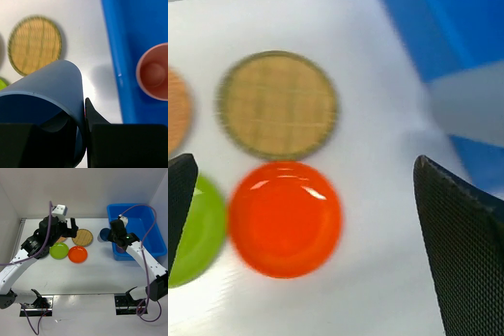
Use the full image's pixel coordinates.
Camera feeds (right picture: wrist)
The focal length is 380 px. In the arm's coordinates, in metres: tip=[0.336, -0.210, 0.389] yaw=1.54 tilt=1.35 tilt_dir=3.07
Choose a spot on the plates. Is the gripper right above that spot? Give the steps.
Plates: at (279, 103)
Where the gripper would land: (261, 261)
Gap right in the image ≈ 0.010 m
Gap up in the image ≈ 0.222 m
Image right, in the arm's axes = (cos(yaw), sin(yaw)) = (cos(1.54), sin(1.54)) = (0.031, 1.000)
Image up, in the arm's axes = (-sin(yaw), cos(yaw)) = (-1.000, 0.031)
Move = gap right × image right + gap up × image up = 0.010 × (0.031, 1.000) + 0.222 × (-1.000, 0.031) = (-0.222, 0.017) m
Target = tip + move = (0.336, -0.210) + (-0.222, 0.017) = (0.114, -0.193) m
Distance to move = √((-0.222)² + 0.017²) = 0.223 m
Lined up (within 0.02 m)? 0.223 ≥ 0.02, so no
